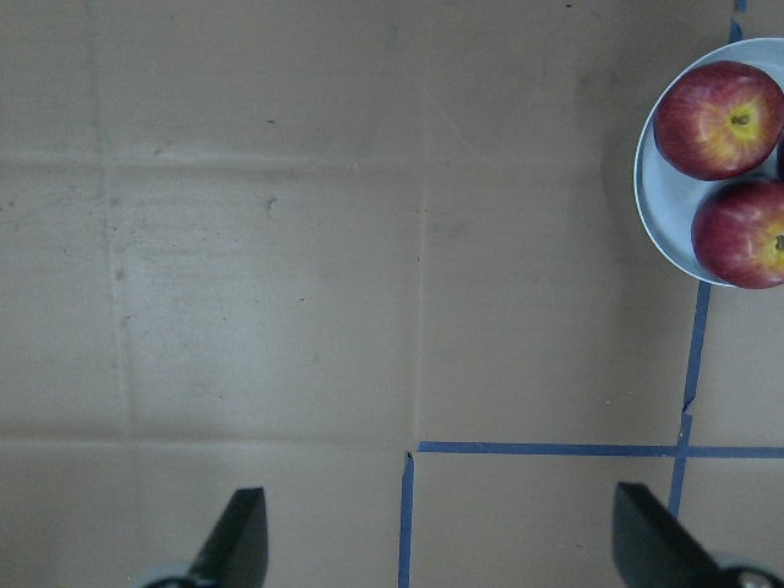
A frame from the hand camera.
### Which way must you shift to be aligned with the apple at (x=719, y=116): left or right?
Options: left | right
right

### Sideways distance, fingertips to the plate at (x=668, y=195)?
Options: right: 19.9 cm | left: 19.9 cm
right: 19.9 cm

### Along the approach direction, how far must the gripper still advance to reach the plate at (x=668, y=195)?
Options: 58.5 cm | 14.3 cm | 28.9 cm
28.9 cm

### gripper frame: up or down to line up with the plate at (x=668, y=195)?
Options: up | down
up

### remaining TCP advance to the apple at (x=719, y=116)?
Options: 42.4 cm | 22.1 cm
22.1 cm

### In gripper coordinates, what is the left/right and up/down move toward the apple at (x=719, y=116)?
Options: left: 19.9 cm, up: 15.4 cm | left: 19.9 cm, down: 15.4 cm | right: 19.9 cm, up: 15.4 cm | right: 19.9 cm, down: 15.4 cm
right: 19.9 cm, up: 15.4 cm

